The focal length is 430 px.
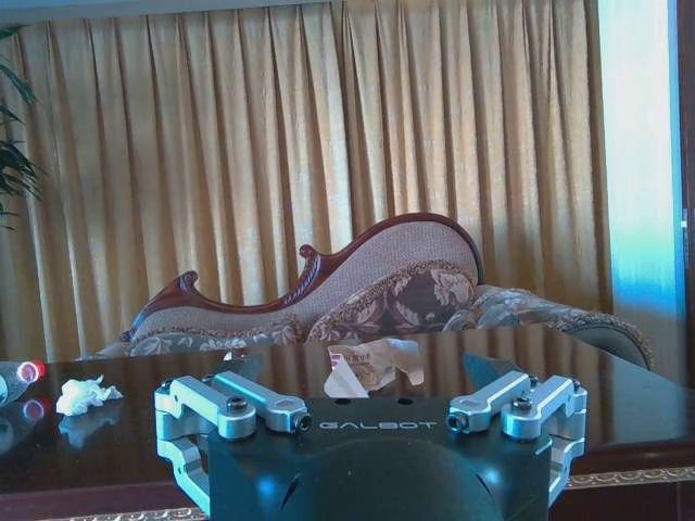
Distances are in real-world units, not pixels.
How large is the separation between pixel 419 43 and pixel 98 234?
2.216m

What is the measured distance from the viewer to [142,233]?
251.3 centimetres

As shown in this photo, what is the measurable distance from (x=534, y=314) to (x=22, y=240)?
2763 millimetres

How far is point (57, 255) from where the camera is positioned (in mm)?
2501

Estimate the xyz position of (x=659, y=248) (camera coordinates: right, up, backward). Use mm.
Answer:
(1361, 65, -1808)

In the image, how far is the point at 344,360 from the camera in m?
0.485

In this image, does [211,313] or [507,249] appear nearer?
[211,313]

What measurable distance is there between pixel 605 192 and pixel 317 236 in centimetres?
173.1

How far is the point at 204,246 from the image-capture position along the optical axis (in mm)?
2517

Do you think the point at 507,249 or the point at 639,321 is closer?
the point at 639,321

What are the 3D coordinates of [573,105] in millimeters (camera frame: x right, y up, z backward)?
(1388, 946, -2531)

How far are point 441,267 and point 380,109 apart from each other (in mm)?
1214

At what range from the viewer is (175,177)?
249.1 centimetres

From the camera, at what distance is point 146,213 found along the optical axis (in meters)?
2.504

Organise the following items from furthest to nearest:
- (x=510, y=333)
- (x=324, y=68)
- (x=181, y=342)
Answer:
1. (x=324, y=68)
2. (x=181, y=342)
3. (x=510, y=333)

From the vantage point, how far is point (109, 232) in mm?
2507

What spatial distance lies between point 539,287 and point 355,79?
64.98 inches

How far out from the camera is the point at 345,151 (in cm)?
245.0

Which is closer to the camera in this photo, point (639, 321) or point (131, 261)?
point (639, 321)

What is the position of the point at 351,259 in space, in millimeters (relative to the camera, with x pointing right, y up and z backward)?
(41, 15, -1990)

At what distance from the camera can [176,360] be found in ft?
2.466

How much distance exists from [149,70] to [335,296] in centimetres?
175.0

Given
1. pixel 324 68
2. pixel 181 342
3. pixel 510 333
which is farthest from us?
pixel 324 68
